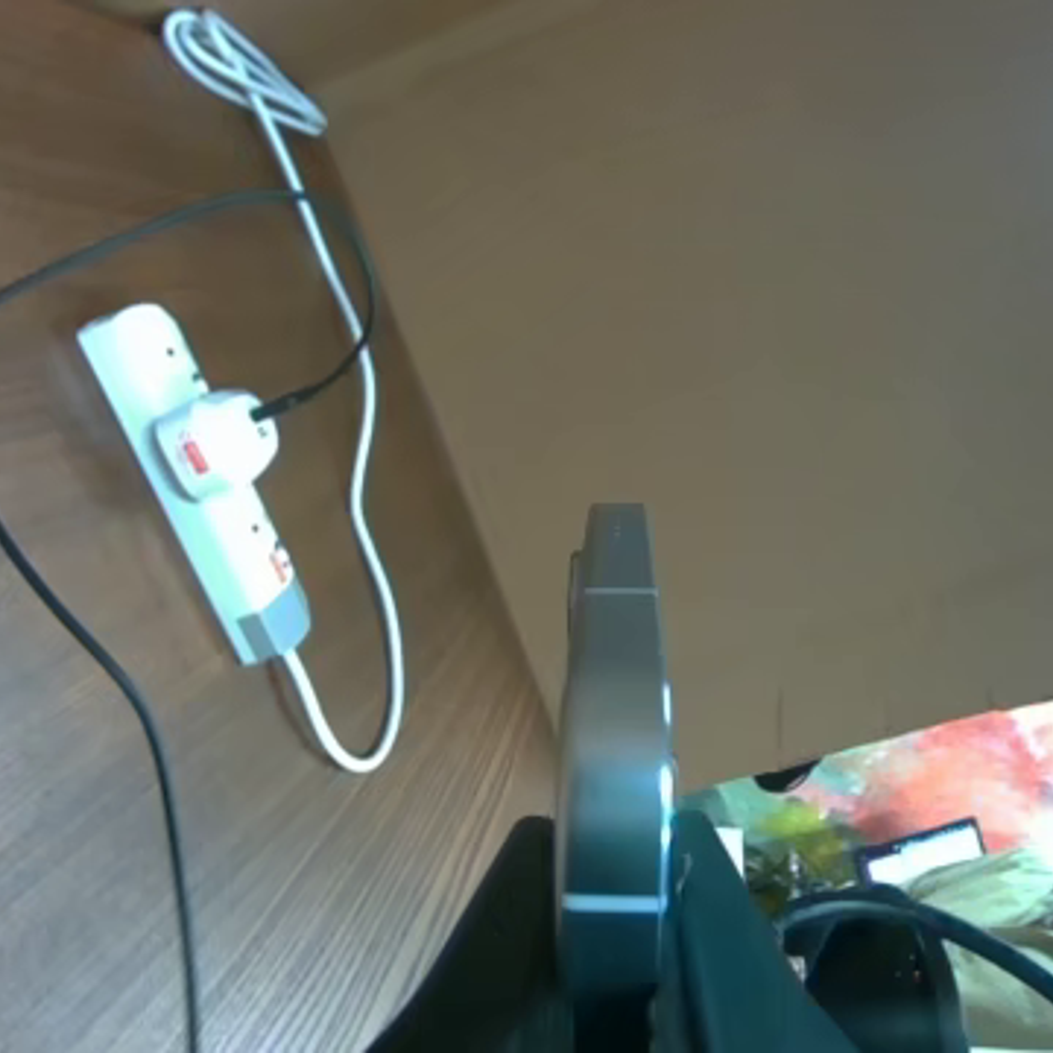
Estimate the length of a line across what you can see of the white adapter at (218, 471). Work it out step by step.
Actual size ≈ 20.3 cm
Edge pixels: (135, 304), (303, 639)
Size in the image = sqrt((303 - 135)^2 + (639 - 304)^2) = 375 px
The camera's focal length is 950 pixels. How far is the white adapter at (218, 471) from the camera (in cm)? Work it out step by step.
Distance from the camera = focal length * actual size / size in the image = 950 * 20.3 / 375 = 51.4 cm
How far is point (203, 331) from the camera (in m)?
0.59
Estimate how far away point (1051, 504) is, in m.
0.86
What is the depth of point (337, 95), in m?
0.83
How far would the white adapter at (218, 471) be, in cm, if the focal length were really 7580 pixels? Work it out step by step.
Distance from the camera = focal length * actual size / size in the image = 7580 * 20.3 / 375 = 410.3 cm
